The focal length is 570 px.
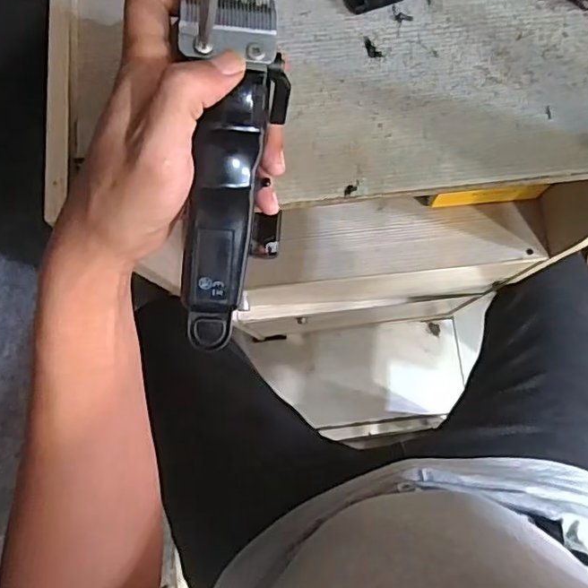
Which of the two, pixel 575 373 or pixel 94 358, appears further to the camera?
pixel 575 373

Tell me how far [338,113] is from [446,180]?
0.076m

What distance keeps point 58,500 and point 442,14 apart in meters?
0.356

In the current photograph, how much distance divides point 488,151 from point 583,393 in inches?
16.28

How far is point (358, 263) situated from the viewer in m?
0.596

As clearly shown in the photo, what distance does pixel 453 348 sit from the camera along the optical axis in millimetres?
1197

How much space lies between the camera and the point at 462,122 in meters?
0.325

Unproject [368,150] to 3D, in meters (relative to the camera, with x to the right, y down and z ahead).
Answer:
(0.044, -0.084, 0.328)

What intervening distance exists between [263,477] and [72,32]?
449 millimetres

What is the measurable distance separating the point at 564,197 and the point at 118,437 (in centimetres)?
47.3

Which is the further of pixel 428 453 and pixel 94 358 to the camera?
pixel 428 453

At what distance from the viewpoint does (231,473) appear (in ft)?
2.019

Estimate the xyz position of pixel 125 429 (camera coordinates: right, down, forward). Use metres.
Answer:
(-0.095, 0.076, 0.342)

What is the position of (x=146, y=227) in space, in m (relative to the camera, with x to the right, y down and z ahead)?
(-0.068, -0.032, 0.271)

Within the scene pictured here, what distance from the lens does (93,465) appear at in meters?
0.333

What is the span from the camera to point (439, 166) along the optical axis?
0.323 metres

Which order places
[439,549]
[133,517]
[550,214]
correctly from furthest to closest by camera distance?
[550,214] > [439,549] > [133,517]

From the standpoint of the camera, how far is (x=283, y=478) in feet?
2.011

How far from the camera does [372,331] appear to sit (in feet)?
3.865

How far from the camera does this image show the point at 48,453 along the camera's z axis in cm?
32.1

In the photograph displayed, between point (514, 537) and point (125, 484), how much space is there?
272 mm

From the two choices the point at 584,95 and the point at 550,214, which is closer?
the point at 584,95

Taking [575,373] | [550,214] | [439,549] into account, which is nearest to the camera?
[439,549]
